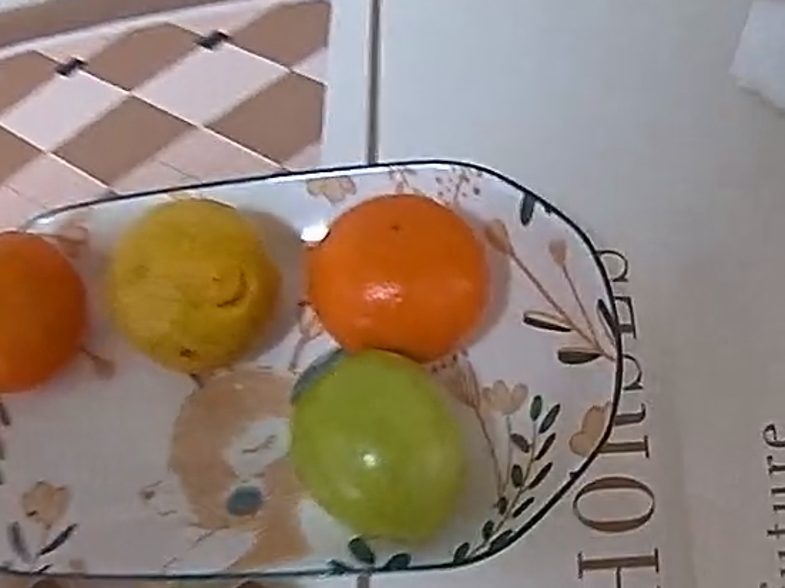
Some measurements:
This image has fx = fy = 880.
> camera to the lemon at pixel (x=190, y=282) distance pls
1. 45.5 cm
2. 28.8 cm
2
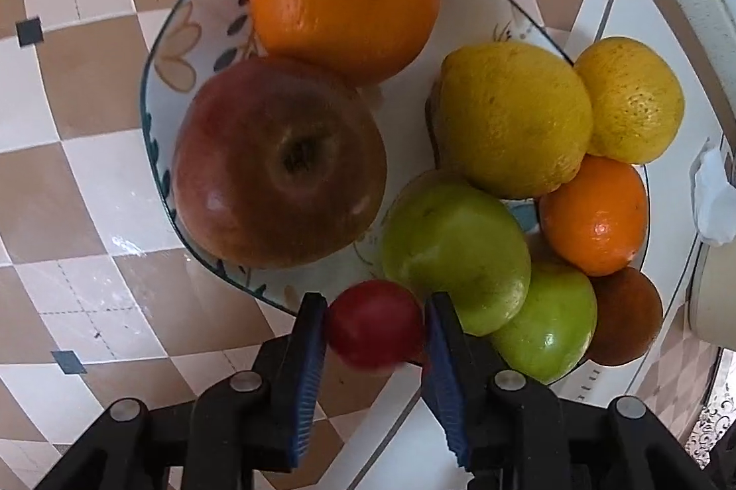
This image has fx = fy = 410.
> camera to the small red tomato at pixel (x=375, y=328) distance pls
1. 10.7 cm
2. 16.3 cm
1
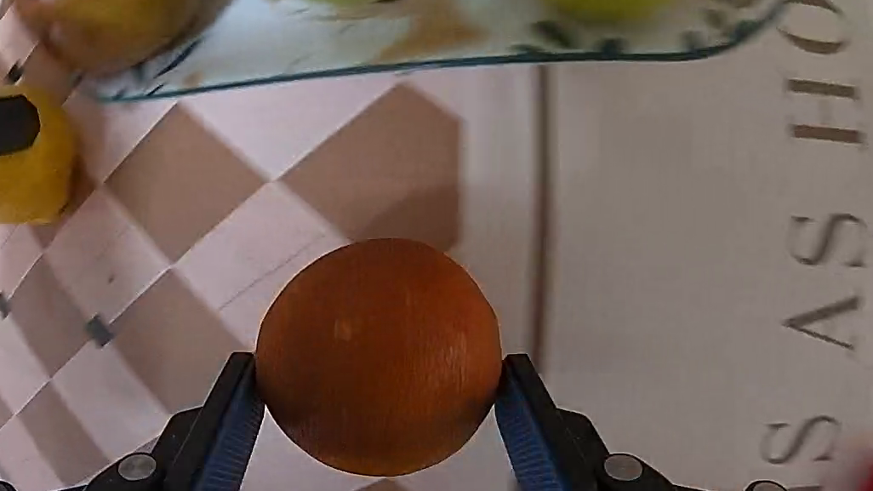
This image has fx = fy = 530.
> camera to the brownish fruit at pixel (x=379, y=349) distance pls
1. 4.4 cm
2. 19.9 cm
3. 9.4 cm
3
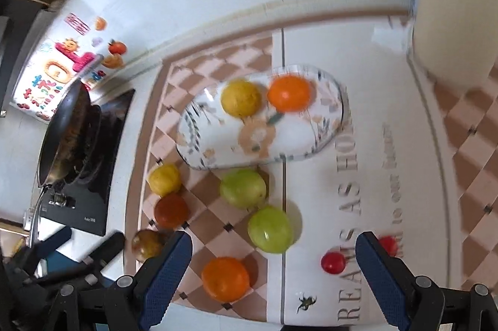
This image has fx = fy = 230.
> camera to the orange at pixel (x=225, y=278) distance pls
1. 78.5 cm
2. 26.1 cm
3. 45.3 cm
2
